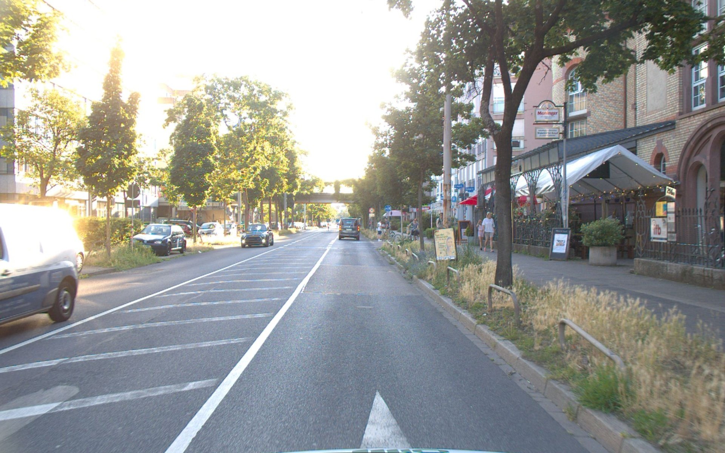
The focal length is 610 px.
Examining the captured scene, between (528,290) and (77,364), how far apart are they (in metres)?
7.75

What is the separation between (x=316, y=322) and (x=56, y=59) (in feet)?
31.9

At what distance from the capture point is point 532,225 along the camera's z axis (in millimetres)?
23109

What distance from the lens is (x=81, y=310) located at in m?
10.1

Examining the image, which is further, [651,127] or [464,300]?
[651,127]

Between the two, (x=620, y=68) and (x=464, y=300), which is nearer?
(x=464, y=300)

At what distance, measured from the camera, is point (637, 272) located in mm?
14479

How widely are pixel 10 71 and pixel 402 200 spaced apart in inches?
820

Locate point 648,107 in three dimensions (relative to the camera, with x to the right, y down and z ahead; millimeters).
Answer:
(10146, -3969, 22074)

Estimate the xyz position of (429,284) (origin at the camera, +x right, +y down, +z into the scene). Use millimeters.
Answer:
(1493, 1438, 15034)

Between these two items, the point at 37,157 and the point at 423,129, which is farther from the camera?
the point at 37,157

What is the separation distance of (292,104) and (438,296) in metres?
41.9

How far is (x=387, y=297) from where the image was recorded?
1332cm

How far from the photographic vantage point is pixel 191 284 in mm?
15114

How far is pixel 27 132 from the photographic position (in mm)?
40488

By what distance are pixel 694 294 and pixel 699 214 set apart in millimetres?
2305

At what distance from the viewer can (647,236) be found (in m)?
14.2

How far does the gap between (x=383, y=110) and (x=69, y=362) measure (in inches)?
723

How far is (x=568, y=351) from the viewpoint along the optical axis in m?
6.32

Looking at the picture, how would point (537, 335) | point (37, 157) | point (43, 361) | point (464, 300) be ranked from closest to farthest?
1. point (43, 361)
2. point (537, 335)
3. point (464, 300)
4. point (37, 157)

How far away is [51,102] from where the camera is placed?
39.7 meters

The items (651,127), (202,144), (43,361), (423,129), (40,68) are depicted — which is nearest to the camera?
(43,361)

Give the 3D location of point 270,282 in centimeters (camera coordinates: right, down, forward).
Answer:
(-250, 146, 1564)
